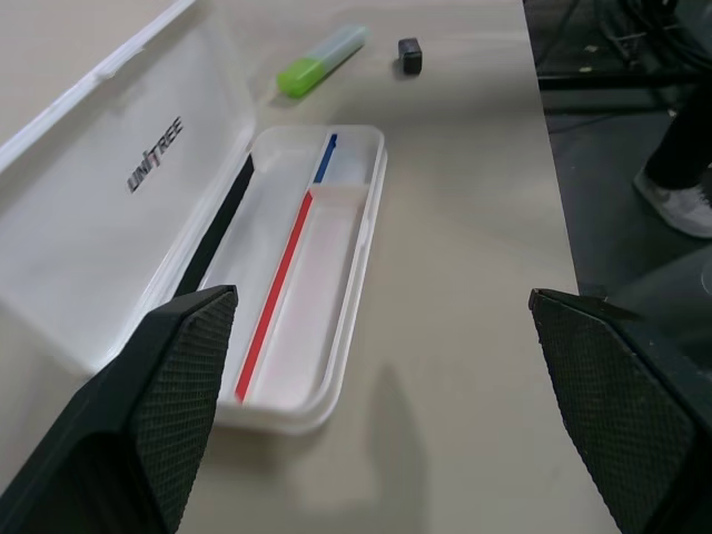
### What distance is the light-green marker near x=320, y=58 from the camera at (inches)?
13.4 in

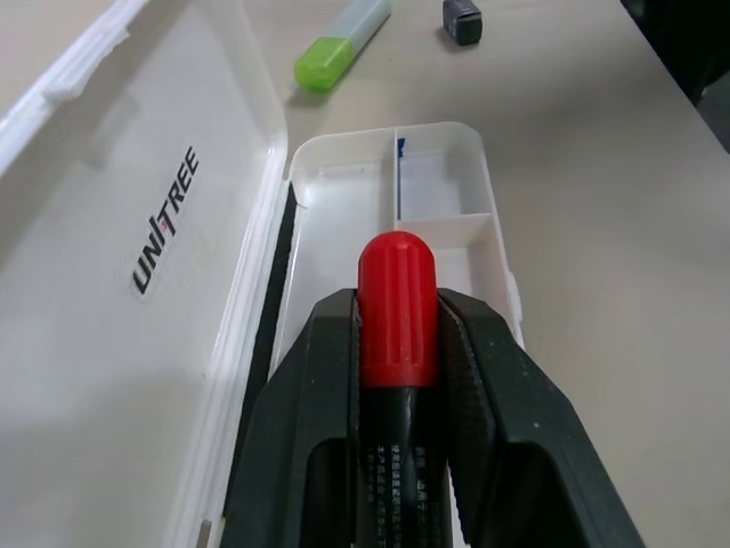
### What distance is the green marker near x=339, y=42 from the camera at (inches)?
10.1 in

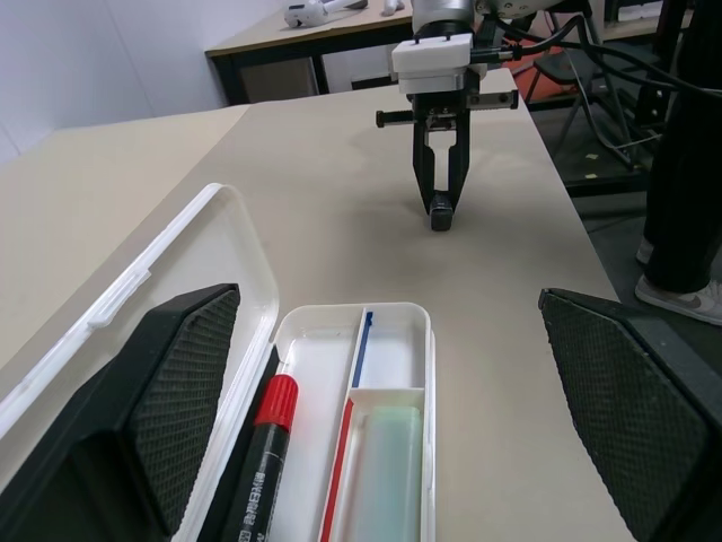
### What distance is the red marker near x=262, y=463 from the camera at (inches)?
7.0 in

